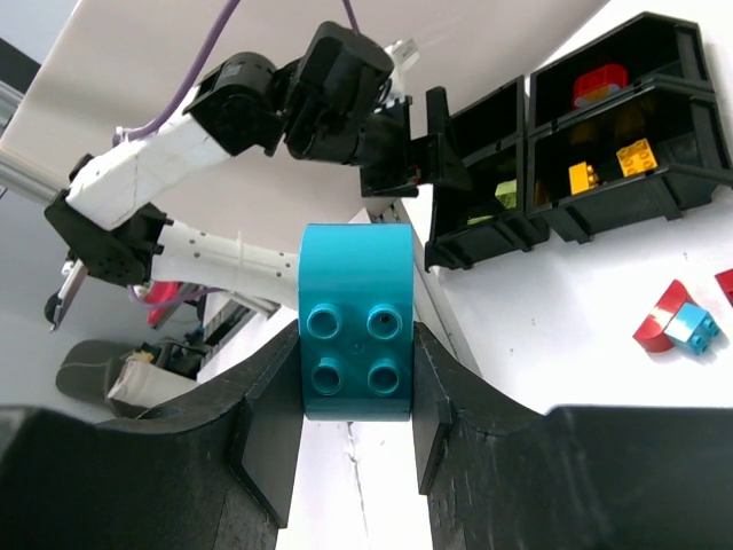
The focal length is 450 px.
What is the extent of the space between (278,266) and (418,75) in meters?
0.43

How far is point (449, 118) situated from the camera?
1.533 feet

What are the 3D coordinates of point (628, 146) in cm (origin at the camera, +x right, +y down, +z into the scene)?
(29.1, -14.5, 51.5)

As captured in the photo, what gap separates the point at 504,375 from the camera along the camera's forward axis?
50.2 centimetres

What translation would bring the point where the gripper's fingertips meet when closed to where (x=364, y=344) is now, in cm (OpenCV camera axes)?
(0.3, 0.1, -2.6)

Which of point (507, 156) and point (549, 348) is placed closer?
point (549, 348)

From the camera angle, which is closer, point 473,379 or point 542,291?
point 473,379

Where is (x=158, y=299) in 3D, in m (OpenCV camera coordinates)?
(-0.724, 0.092, 1.486)

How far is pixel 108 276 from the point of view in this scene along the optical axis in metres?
0.49

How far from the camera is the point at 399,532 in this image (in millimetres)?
495

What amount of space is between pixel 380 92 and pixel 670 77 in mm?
306

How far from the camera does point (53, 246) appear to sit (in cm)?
235.6

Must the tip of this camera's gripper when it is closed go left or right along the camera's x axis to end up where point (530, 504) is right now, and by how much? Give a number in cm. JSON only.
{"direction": "right", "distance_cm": 2.0}

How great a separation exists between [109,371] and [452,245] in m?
2.35

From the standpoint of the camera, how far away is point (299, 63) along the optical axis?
396 mm

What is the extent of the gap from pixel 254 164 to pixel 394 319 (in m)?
0.74

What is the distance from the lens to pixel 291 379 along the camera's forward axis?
0.11 meters

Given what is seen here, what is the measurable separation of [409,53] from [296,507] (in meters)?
0.61

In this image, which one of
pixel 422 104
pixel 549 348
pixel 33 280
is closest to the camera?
pixel 549 348

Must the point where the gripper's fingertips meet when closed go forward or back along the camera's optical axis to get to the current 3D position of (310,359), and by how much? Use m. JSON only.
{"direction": "back", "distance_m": 0.026}

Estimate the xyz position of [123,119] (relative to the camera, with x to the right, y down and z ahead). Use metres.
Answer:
(-0.397, -0.238, 0.697)

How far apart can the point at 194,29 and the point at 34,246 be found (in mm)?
2291

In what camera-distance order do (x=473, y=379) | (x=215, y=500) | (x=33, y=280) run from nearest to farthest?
(x=215, y=500)
(x=473, y=379)
(x=33, y=280)

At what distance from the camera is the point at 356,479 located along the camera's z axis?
58.3 cm

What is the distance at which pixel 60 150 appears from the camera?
705mm

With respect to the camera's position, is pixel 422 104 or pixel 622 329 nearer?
pixel 622 329

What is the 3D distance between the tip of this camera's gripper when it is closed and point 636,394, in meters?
0.35
